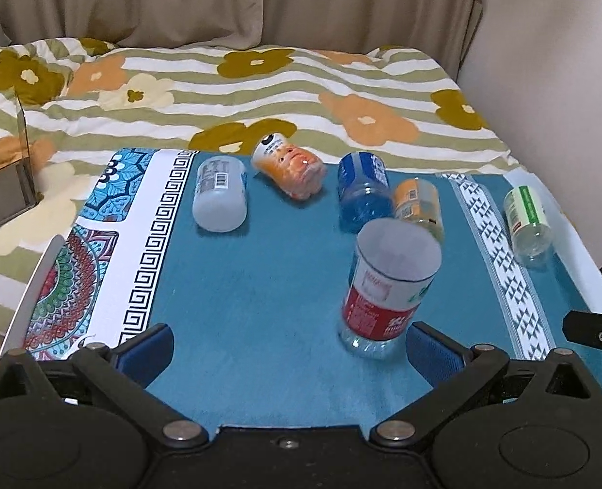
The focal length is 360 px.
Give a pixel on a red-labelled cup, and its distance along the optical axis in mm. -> x=387, y=291, 251mm
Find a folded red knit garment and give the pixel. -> Not in the image.
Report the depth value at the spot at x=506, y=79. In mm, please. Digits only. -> 978
